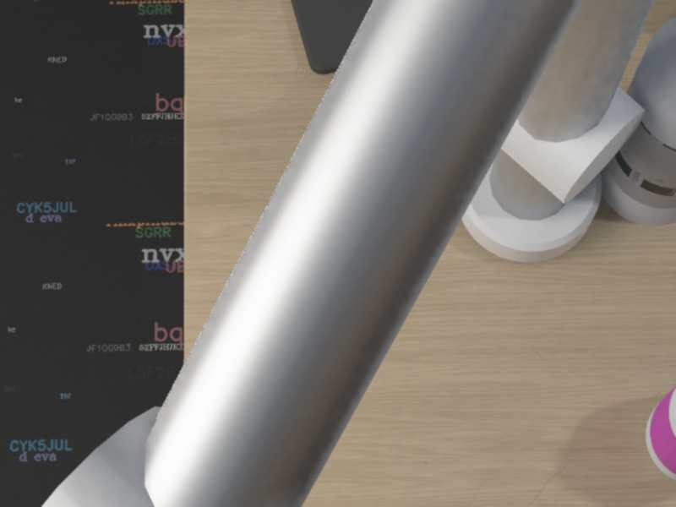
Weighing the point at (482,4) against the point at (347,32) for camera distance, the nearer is the point at (482,4).
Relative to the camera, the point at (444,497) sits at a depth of 44.3 inches.
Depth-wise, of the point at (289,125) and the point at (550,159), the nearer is the point at (550,159).
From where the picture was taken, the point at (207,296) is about 45.7 inches away.
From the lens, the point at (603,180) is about 45.8 inches away.
